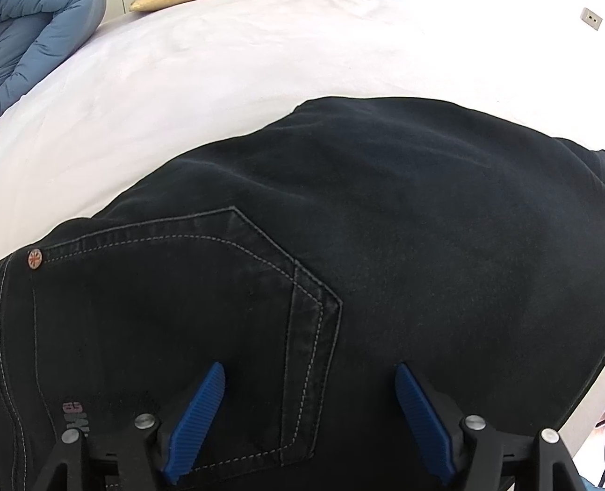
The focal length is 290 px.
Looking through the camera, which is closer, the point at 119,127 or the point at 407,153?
the point at 407,153

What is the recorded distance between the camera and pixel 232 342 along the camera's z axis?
11.9 cm

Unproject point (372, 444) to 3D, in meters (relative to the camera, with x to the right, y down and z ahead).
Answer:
(0.030, 0.086, 0.099)

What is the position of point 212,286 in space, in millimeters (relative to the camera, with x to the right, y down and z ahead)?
(-42, 18, 127)

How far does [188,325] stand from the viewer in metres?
0.121

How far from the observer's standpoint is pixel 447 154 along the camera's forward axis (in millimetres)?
169

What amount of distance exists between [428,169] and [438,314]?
0.301 feet

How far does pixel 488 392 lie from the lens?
103 millimetres

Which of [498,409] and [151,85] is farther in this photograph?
[151,85]

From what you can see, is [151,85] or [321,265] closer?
[321,265]

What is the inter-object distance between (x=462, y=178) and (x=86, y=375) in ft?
0.815

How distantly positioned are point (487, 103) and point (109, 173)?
44.4cm

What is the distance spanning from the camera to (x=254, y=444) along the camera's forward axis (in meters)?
0.098

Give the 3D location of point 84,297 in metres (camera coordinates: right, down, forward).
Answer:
(-0.119, 0.023, 0.121)

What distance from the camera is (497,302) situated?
0.123 meters

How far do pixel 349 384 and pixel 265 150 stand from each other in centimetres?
14.8

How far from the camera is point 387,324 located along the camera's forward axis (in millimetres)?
119

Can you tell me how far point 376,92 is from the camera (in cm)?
27.2

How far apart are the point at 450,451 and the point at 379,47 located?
0.497m

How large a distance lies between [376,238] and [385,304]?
35 millimetres

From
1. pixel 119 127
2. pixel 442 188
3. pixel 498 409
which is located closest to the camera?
pixel 498 409

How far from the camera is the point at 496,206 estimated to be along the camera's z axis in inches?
5.84

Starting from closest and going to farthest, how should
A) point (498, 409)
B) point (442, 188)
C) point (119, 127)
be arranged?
point (498, 409) < point (442, 188) < point (119, 127)
